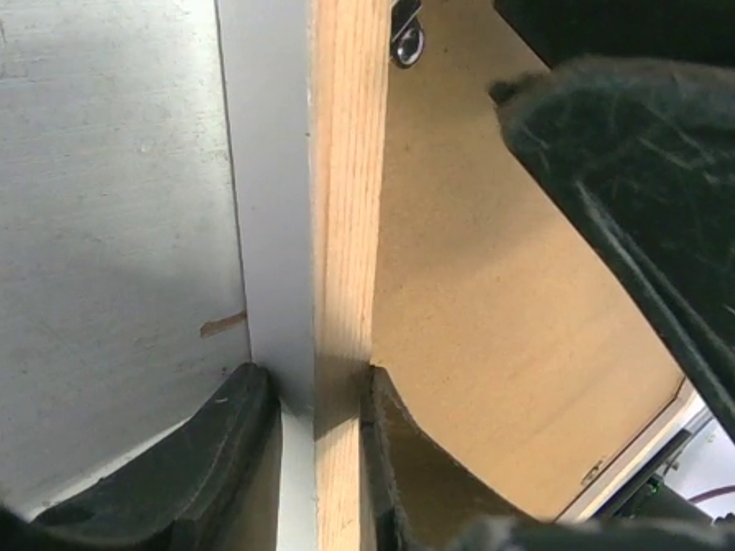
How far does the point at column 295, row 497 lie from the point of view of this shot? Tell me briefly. It's 15.3 cm away.
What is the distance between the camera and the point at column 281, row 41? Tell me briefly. Depth: 9.5 cm.
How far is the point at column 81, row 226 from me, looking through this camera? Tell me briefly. That's 10.3 cm.
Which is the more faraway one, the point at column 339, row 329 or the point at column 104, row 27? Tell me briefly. The point at column 339, row 329 is more distant.
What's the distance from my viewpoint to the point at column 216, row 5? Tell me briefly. Roughly 10.0 cm.
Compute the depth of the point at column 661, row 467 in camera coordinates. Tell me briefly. About 67.7 cm from the camera.
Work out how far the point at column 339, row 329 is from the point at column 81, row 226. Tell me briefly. ~4.7 cm
